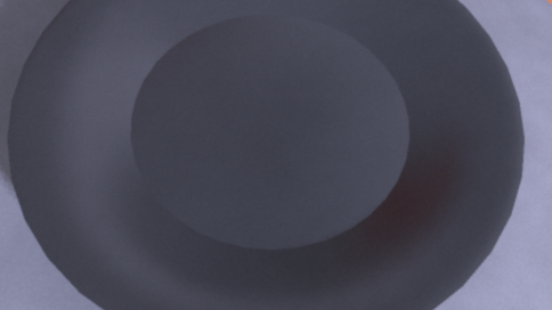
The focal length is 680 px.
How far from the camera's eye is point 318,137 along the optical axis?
0.276m

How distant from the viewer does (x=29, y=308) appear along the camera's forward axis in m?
0.243

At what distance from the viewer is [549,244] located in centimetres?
25.9

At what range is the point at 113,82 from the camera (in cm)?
28.2

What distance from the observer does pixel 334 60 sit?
0.295 metres

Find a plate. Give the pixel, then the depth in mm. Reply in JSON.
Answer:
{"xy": [266, 143], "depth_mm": 274}
